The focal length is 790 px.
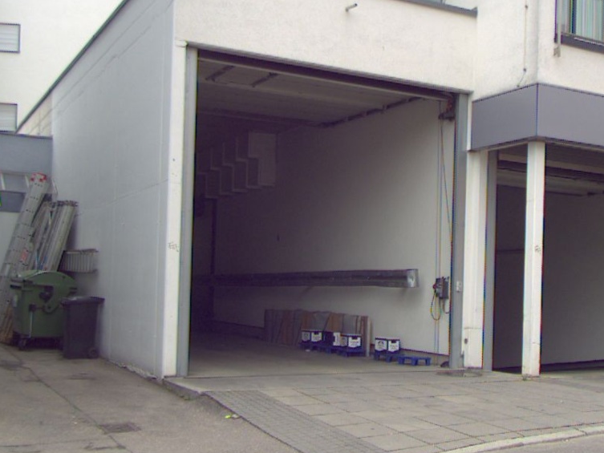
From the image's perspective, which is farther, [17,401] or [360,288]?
[360,288]

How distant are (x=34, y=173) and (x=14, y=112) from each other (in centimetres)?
1302

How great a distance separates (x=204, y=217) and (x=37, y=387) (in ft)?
48.4

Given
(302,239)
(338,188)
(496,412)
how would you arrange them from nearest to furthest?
(496,412) < (338,188) < (302,239)

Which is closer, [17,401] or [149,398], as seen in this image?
[17,401]

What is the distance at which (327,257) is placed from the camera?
17528 mm

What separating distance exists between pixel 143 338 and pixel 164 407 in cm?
260

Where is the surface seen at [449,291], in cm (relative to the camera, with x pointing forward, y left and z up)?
(1338, -252, -107)

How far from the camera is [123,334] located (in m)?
12.4

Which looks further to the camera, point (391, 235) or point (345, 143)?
point (345, 143)

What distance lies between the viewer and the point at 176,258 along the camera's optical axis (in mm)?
11191

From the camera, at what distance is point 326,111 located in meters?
17.0

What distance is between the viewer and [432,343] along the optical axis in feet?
45.7

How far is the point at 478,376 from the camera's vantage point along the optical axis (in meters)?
11.4

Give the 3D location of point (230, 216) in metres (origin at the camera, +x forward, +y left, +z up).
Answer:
(22.77, 2.05, 0.28)

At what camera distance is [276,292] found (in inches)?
777

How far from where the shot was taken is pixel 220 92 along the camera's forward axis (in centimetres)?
1525

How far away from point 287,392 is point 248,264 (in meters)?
12.0

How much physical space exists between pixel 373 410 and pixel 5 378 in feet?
17.1

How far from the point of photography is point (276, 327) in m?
19.0

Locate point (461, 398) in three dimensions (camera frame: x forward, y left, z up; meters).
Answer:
(9.40, -1.93, -2.00)

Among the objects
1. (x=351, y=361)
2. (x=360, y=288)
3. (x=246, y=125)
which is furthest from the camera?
(x=246, y=125)

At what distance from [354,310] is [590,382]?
19.7 feet
